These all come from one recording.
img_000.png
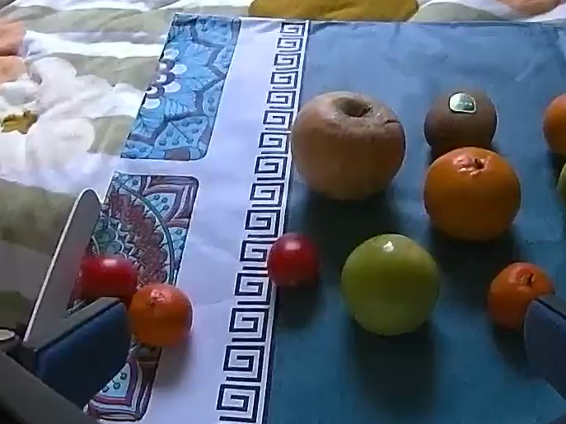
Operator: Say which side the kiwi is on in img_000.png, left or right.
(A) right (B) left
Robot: (A) right
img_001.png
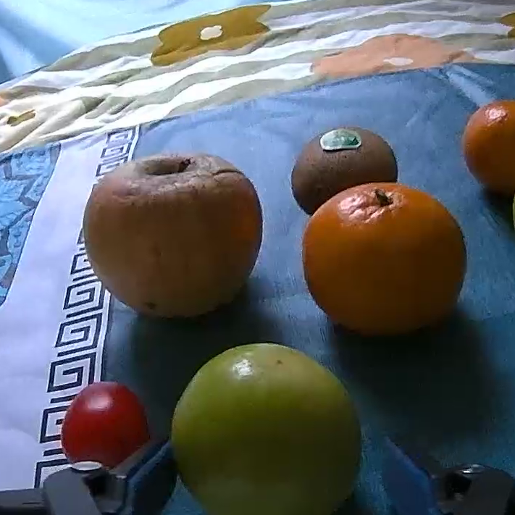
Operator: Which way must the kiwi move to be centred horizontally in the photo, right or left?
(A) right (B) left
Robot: (B) left
